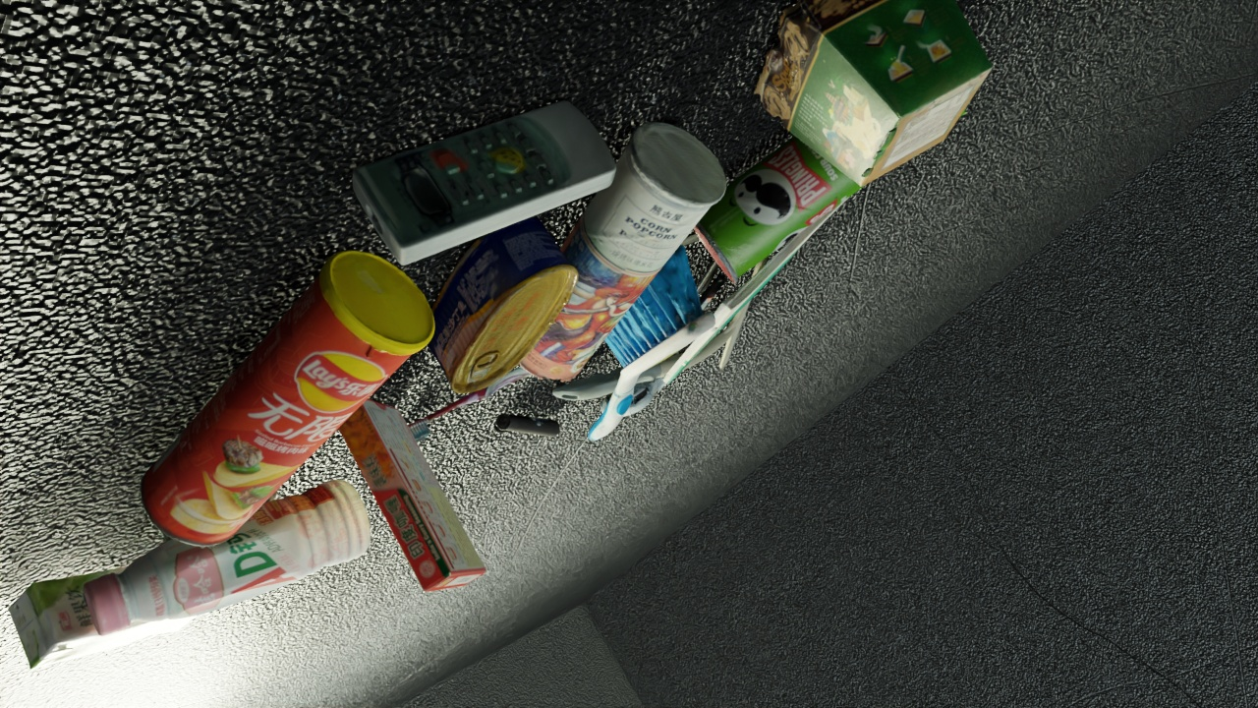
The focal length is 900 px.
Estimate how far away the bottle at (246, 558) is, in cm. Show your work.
Edges: (91, 614), (366, 509)
Real size parallel to the image plane: about 22.5 cm
Size in the image = sqrt((366 - 91)^2 + (614 - 509)^2) = 294 px
Depth = focal length * real size / size in the image = 900 * 22.5 / 294 = 68.9 cm
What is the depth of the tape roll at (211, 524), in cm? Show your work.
Edges: (169, 511), (249, 519)
Real size parallel to the image plane: about 6.2 cm
Size in the image = sqrt((249 - 169)^2 + (519 - 511)^2) = 80 px
Depth = focal length * real size / size in the image = 900 * 6.2 / 80 = 69.8 cm
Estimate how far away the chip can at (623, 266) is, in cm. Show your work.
Edges: (702, 141), (520, 364)
Real size parallel to the image plane: about 20.7 cm
Size in the image = sqrt((702 - 520)^2 + (364 - 141)^2) = 288 px
Depth = focal length * real size / size in the image = 900 * 20.7 / 288 = 64.7 cm
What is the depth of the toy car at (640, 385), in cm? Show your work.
Edges: (601, 413), (676, 353)
Real size parallel to the image plane: about 11.8 cm
Size in the image = sqrt((676 - 601)^2 + (413 - 353)^2) = 96 px
Depth = focal length * real size / size in the image = 900 * 11.8 / 96 = 110.6 cm
